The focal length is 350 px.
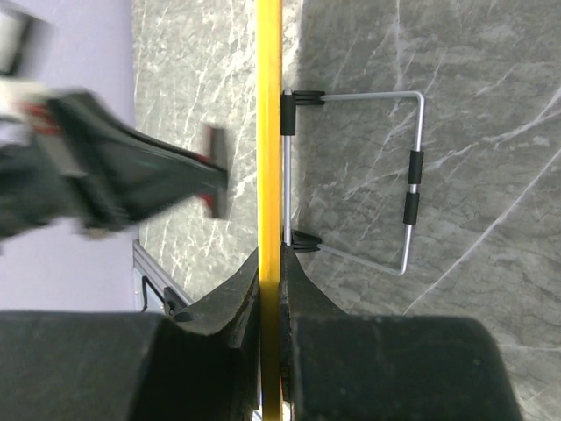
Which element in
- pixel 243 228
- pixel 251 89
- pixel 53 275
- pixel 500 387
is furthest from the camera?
pixel 53 275

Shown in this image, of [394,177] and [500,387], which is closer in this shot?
[500,387]

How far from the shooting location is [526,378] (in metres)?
0.241

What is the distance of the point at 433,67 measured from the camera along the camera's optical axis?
0.838ft

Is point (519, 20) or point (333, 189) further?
point (333, 189)

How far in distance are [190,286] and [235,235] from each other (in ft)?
0.676

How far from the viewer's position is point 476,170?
0.244m

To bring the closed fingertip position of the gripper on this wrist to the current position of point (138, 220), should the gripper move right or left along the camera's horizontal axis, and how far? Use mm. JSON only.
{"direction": "left", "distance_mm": 103}

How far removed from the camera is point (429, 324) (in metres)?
0.032

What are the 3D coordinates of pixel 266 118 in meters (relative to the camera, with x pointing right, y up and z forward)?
(-0.006, 0.024, 0.091)

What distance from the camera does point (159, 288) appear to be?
74.3 centimetres

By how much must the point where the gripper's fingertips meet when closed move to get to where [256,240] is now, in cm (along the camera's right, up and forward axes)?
(-3.6, -2.4, 31.1)

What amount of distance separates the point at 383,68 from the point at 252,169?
0.211m

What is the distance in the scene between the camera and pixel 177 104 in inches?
22.22

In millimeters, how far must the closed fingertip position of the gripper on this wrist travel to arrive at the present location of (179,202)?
130

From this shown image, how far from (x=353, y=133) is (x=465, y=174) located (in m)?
0.106

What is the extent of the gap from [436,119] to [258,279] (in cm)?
21.8

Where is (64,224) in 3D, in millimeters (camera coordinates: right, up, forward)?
(-475, -34, 727)

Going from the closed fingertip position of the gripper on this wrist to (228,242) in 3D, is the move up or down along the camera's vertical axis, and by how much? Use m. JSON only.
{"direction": "down", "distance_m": 0.032}

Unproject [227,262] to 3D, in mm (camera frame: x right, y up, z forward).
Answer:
(-91, -81, 522)

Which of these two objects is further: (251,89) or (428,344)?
(251,89)

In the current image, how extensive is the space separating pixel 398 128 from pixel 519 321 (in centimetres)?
16.8

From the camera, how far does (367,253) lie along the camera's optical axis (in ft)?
1.070

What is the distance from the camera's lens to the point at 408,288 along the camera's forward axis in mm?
299

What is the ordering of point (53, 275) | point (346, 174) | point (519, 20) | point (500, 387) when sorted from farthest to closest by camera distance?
point (53, 275) → point (346, 174) → point (519, 20) → point (500, 387)

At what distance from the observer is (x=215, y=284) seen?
1.849 ft

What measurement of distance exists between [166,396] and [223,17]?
0.485 m
